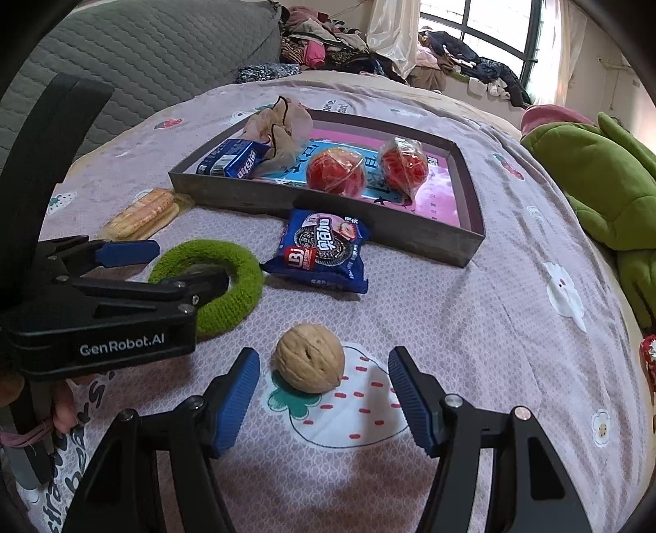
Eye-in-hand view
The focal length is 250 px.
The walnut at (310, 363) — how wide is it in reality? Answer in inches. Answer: roughly 1.4 inches
